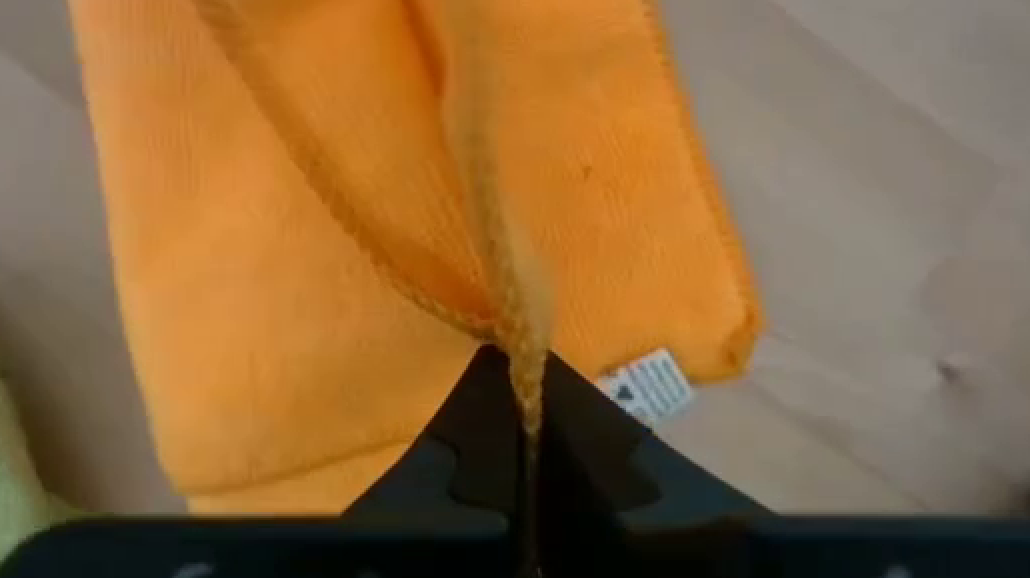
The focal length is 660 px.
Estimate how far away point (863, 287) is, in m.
0.187
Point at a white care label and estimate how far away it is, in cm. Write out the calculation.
Pixel: (645, 385)
Edges: (630, 364), (665, 418)
Span in pixels = √((665 - 630)² + (418 - 364)²) = 64 px
Actual span ≈ 1.8 cm
Depth = focal length · actual span / span in pixels = 660 · 1.8 / 64 = 18.6 cm
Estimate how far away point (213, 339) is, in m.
0.150
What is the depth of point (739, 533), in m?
0.038
